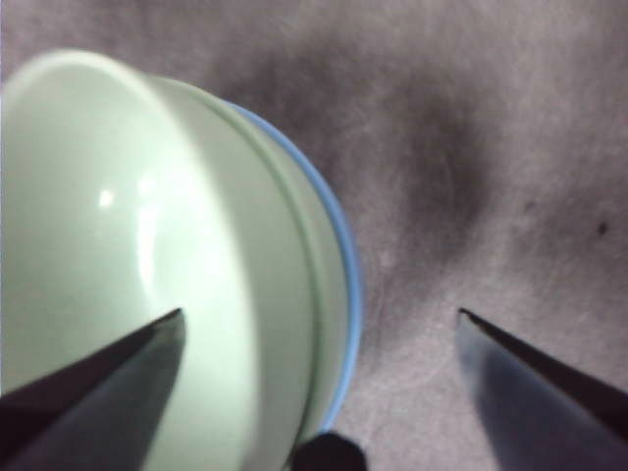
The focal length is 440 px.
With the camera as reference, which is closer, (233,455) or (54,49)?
(233,455)

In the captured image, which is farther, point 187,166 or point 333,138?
point 333,138

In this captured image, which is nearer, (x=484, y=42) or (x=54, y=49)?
(x=484, y=42)

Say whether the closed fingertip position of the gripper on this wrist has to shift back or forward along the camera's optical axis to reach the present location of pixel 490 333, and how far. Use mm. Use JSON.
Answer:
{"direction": "back", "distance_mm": 20}

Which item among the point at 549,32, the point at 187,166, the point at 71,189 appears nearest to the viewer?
the point at 187,166

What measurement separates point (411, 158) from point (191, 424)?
13.2 cm

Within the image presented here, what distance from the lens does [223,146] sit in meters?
0.114

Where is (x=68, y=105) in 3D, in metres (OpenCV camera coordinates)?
(-0.088, -0.045, 0.155)

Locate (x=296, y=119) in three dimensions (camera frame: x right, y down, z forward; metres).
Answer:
(-0.010, -0.048, 0.186)

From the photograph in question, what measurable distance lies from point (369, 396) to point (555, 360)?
0.094m

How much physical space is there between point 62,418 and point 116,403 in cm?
1.7

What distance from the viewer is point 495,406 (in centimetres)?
10.9

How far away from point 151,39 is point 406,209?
0.473 ft

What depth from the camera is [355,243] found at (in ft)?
0.581

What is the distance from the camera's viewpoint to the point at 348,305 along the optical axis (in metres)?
0.149

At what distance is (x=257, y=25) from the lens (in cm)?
19.1

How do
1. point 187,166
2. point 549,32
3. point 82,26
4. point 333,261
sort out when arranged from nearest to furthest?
point 187,166 → point 333,261 → point 549,32 → point 82,26

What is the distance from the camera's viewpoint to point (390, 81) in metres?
0.173

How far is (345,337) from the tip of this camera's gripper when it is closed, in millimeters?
12

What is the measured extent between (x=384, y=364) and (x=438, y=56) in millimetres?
121

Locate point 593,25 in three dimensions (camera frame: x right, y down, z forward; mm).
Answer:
(91, -70, 148)

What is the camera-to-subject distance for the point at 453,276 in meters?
0.167

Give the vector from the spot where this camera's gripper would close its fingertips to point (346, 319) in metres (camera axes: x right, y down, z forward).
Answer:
(0.008, 0.001, 0.007)

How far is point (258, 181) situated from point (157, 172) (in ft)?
0.262

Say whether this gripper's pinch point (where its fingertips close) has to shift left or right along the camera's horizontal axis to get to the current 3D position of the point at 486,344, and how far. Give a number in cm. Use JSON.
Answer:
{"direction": "right", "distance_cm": 4.2}

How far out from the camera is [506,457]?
0.345 ft

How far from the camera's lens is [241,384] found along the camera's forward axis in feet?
0.566
